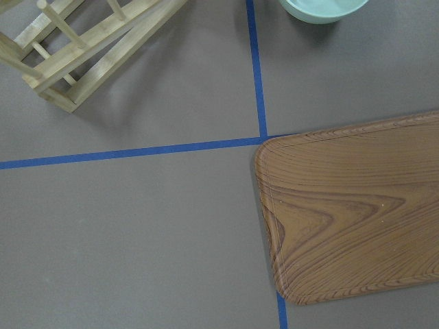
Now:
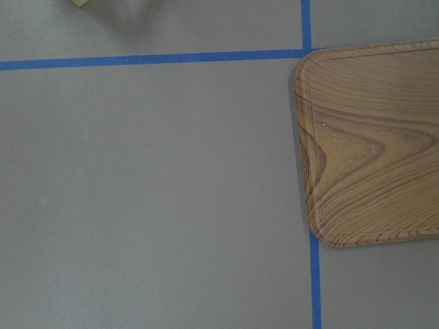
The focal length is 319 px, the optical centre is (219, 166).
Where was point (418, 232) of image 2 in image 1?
[367, 288]
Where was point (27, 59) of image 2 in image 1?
[28, 158]
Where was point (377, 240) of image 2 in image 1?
[333, 297]
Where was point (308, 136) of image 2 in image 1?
[268, 211]
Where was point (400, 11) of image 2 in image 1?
[339, 101]
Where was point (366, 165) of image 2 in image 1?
[319, 233]
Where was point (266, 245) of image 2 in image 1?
[240, 306]
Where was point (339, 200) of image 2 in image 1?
[298, 265]
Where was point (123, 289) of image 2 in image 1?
out of view
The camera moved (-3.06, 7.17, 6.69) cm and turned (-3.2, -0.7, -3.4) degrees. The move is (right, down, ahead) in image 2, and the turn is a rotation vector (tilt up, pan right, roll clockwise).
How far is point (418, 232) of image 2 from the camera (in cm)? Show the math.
Match in image 1: (367, 288)
Lens distortion: small
Corrected for the turn = (367, 288) rotated by (3.2, 0.7, 3.4) degrees = (362, 277)
Shift in x = 362 - 418 = -56 px
Pixels from centre = 362 - 219 = 143 px
Depth = (focal length * move right - pixels from centre * move ahead) / shift = (319 * (-3.06) - 143 * 6.69) / (-56) = (-976.14 - 956.67) / (-56) = -1932.81 / (-56) = 34.5 cm
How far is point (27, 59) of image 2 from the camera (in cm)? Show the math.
Match in image 1: (28, 158)
Lens distortion: small
Corrected for the turn = (28, 158) rotated by (3.2, 0.7, 3.4) degrees = (34, 129)
Shift in y = 129 - 59 = 70 px
Pixels from centre = 129 - 166 = -37 px
Depth = (focal length * move down - pixels from centre * move ahead) / shift = (319 * 7.17 - (-37) * 6.69) / 70 = (2287.23 - (-247.53)) / 70 = 2534.76 / 70 = 36.2 cm
